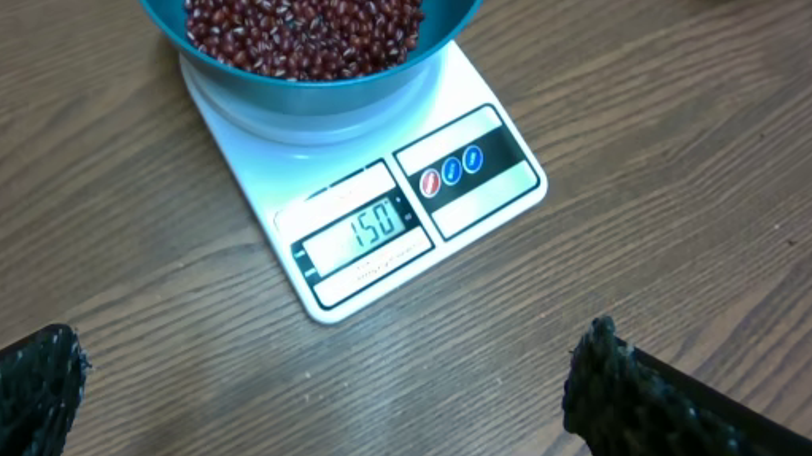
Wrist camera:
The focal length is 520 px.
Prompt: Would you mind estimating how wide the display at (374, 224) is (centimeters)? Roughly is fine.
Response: Approx. 2 cm.

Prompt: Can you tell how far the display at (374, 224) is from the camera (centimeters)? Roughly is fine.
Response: Approx. 27 cm.

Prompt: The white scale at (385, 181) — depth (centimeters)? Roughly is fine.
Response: Approx. 28 cm.

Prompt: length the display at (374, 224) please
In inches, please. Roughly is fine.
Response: Approx. 2 in.

